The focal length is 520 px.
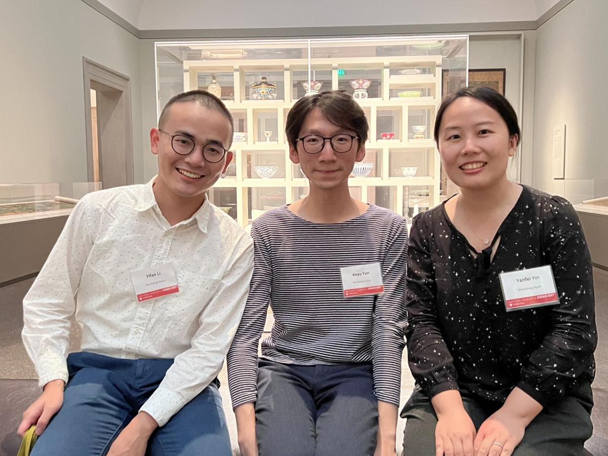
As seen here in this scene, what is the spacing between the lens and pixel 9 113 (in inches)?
207

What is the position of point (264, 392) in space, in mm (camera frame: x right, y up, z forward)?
(-105, -438, 1370)

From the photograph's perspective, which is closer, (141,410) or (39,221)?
(141,410)

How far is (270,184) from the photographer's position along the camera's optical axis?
14.7 ft

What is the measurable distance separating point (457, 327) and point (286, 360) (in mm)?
488

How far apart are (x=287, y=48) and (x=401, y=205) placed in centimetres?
171

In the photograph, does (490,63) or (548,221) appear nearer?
(548,221)

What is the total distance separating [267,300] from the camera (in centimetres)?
153

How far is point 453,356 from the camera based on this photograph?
133 cm

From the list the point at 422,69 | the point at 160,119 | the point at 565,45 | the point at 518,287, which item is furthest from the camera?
the point at 565,45

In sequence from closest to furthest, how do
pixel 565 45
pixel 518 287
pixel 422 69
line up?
pixel 518 287, pixel 422 69, pixel 565 45

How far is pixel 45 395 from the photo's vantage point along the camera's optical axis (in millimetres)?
1265

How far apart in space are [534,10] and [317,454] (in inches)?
327

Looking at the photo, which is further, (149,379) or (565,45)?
(565,45)

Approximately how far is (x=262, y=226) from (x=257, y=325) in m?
0.30

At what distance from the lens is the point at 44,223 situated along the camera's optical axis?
5.02 meters

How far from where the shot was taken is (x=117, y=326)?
1.39 meters

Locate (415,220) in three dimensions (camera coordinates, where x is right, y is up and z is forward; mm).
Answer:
(312, 21, 1444)

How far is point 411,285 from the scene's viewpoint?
1.38 metres

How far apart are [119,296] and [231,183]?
3137 mm

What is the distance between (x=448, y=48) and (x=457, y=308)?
396cm

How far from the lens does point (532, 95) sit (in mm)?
8073

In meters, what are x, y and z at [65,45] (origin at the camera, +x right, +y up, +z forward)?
(-2.87, 2.20, 6.23)
